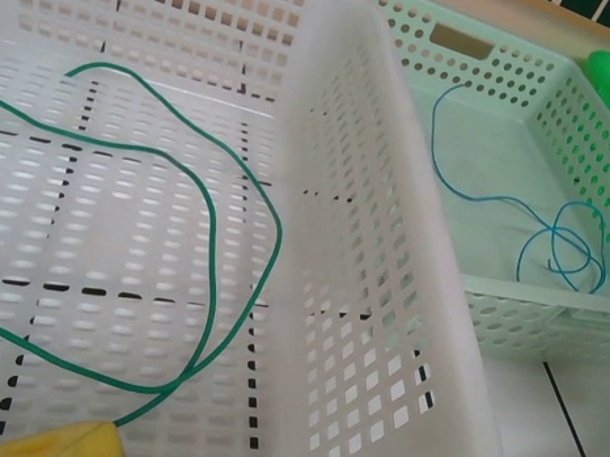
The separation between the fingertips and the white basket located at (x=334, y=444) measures 12.9 cm.
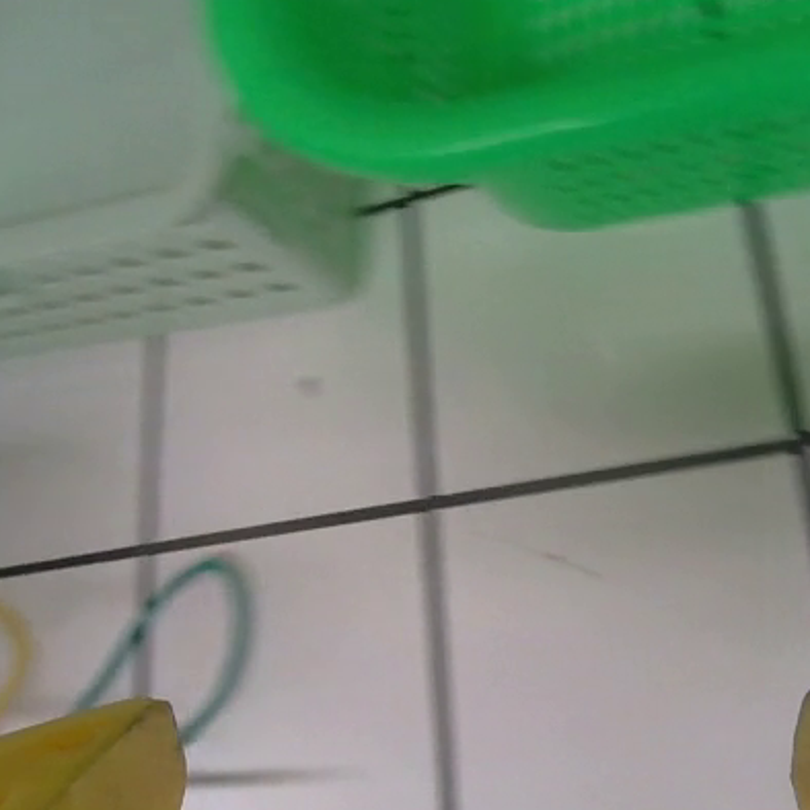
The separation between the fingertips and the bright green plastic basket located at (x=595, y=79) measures 10.3 cm.
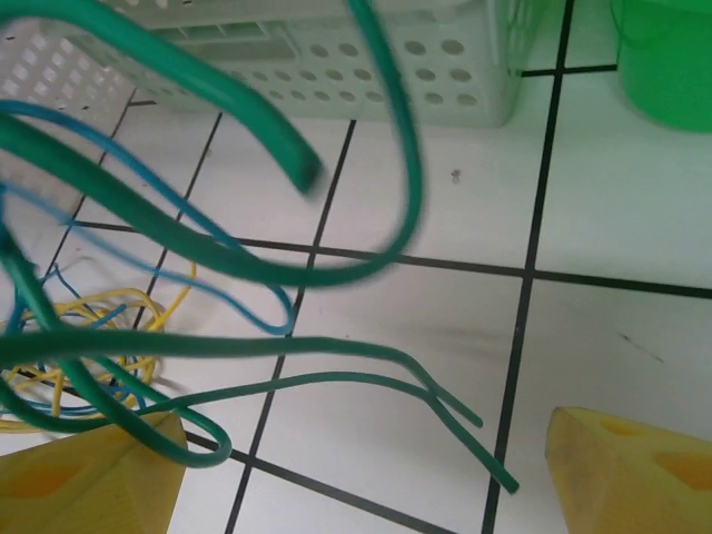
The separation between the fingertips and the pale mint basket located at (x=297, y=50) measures 16.2 cm.
